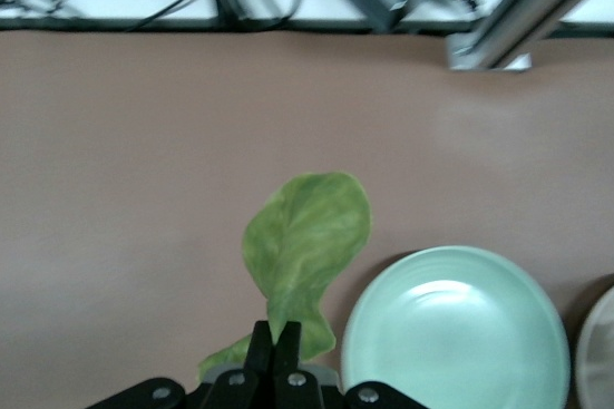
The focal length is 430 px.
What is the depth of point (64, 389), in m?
0.37
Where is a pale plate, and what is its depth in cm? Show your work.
Pixel: (452, 325)
Edge pixels: (361, 296), (569, 382)
Size in the image = sqrt((569 - 361)**2 + (382 - 296)**2) = 225 px
True size ~ 19.4 cm
Distance from the camera = focal length * true size / size in the image = 430 * 19.4 / 225 = 37.1 cm
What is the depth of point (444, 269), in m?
0.40
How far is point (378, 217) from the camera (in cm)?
41.5
